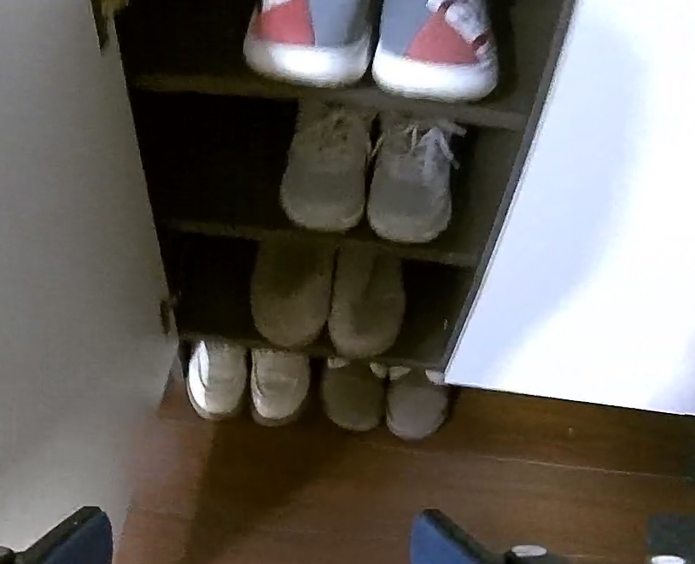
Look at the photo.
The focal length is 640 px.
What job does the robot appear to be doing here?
It seems to be putting away or taking out footwear at an open cabinet.
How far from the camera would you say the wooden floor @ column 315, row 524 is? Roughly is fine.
837 mm.
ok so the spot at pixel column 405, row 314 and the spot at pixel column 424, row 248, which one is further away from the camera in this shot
The spot at pixel column 405, row 314.
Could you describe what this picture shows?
An open cabinet with dark shelves holds several pairs of shoes, with two more pairs at the bottom near a brown wooden floor and gripper tips at the lower edge.
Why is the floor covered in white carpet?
It isn't; the floor is brown wood.
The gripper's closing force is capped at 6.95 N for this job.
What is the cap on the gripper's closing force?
The closing force is capped at 6.95 N.
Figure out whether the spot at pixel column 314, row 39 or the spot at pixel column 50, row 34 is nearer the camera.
The spot at pixel column 50, row 34.
